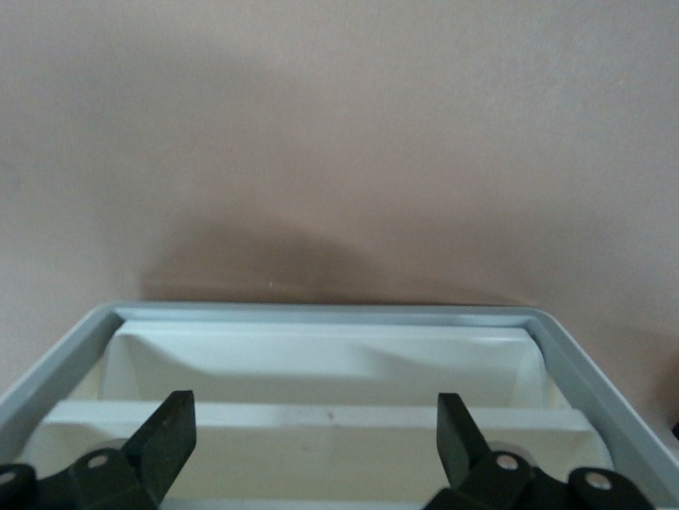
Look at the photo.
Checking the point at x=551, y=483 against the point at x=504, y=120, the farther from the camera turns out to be the point at x=504, y=120.
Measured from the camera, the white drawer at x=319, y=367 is 258 mm away.
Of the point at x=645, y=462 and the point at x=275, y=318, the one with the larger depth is the point at x=275, y=318.
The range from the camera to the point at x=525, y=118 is 213 mm.
